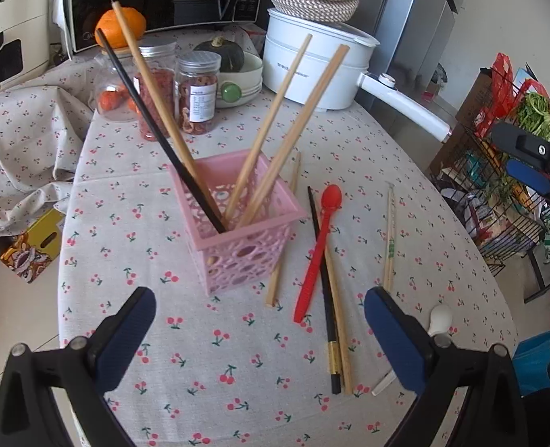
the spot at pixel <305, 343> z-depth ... 8 in.
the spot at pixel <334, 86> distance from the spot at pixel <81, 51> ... 19 in.
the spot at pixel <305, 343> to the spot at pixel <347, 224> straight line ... 6 in.
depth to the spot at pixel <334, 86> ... 16 in.
